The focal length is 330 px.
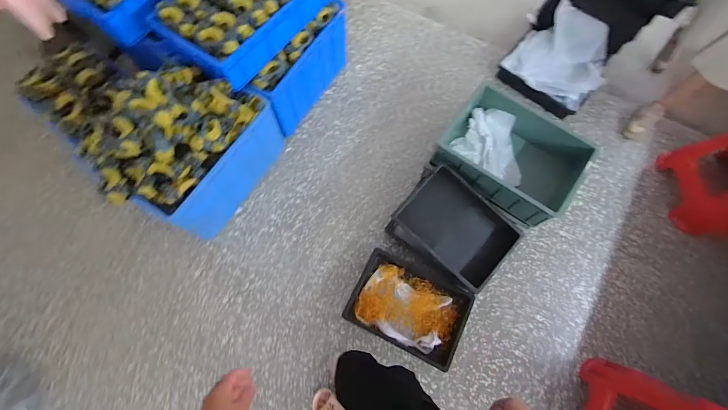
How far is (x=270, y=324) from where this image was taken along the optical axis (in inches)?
51.09

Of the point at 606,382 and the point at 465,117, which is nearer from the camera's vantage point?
the point at 606,382

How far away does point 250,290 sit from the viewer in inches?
52.52

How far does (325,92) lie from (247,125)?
557mm

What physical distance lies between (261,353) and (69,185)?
1142mm

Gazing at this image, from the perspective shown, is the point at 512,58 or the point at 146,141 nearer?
the point at 146,141

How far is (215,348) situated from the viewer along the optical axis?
4.169ft

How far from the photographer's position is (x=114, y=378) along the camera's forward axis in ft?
4.06

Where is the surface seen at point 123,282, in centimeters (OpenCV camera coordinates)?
(-98.3, 31.6, 134.8)

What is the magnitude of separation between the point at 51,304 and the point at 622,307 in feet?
7.27

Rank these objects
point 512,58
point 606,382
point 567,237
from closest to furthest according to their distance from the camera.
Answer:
point 606,382 < point 567,237 < point 512,58

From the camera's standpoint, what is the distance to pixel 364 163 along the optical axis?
151.8 centimetres

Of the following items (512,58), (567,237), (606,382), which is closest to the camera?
(606,382)

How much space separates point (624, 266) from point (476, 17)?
1326 millimetres

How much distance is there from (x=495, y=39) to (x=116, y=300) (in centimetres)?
206.5

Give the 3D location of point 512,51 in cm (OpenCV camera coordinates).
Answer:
(71.2, -73.4, 157.5)

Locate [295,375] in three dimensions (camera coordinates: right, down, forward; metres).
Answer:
(-0.257, 0.638, 1.235)

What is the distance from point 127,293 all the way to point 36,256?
47.5 centimetres

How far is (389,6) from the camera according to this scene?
5.818ft

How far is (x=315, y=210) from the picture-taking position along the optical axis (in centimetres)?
144.4

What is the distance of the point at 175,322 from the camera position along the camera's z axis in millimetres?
1308

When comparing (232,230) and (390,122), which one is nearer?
(232,230)

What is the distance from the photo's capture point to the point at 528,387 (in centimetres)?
116.6
